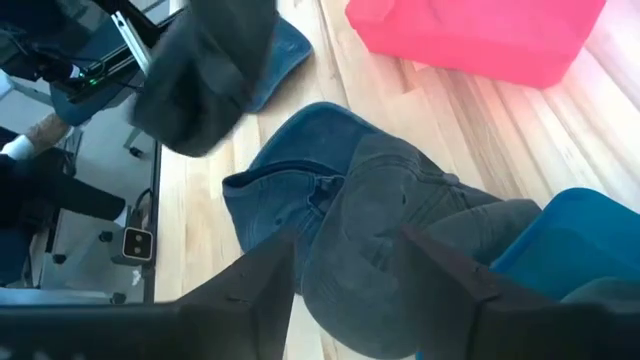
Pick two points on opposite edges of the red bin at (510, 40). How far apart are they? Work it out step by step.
Actual size ≈ 23.3 cm
Edges: (366, 44), (582, 44)
Apparent size = 582 - 366 = 216 px
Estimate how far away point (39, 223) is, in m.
1.99
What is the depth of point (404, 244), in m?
0.10
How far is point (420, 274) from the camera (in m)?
0.09
